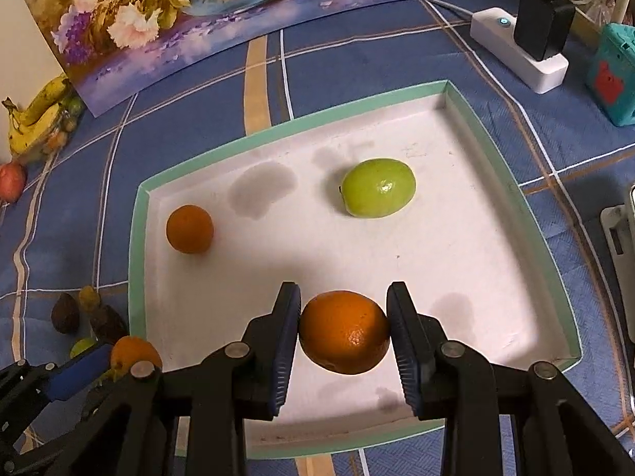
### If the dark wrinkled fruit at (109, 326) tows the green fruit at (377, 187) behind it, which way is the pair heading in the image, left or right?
Left

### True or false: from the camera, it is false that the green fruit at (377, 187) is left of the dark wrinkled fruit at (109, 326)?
True

